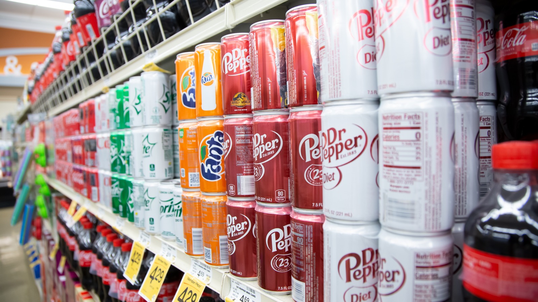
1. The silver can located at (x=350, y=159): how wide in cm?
5.0 cm
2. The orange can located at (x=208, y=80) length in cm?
9.9 cm
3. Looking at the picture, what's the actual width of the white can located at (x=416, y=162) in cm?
5.8 cm
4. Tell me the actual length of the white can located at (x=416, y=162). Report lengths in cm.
10.8 cm
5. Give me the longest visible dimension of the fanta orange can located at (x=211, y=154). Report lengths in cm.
10.3 cm
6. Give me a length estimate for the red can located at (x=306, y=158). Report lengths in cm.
10.5 cm
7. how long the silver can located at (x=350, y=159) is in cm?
10.5 cm
